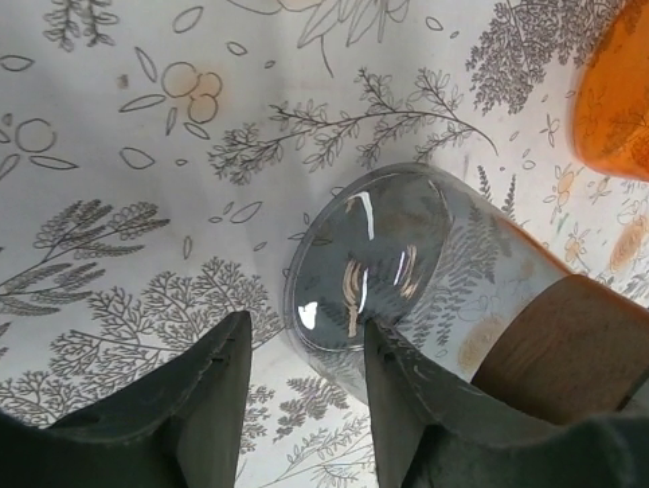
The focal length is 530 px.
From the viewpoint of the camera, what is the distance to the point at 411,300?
0.599 feet

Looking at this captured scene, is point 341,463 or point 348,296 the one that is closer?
point 348,296

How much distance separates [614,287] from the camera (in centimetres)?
38.5

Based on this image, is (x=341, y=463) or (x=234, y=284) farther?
(x=341, y=463)

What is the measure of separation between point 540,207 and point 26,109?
9.24 inches

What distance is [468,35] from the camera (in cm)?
18.5

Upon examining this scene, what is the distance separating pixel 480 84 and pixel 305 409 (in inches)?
5.91

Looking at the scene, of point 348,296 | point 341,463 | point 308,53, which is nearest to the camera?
point 308,53

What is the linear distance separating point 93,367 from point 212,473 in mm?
78

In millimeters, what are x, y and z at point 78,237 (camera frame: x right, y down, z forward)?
(-64, -2, 133)

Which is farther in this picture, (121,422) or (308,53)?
(308,53)

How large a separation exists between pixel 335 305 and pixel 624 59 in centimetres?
17.6

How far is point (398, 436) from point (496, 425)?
2.3 centimetres

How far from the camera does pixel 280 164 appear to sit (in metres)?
0.162

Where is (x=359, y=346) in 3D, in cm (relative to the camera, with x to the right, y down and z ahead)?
(1.3, 3.9, 20.2)

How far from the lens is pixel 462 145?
21.0 cm

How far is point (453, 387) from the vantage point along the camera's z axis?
3.58 inches

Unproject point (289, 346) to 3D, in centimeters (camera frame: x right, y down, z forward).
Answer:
(-1.4, 3.9, 20.1)

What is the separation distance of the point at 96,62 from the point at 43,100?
0.014 m

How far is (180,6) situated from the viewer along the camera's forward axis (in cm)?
12.5

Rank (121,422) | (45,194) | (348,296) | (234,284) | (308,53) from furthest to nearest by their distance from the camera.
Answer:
(348,296) > (234,284) > (308,53) > (45,194) > (121,422)

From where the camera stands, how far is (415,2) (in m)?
0.165

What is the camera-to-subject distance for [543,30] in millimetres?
209
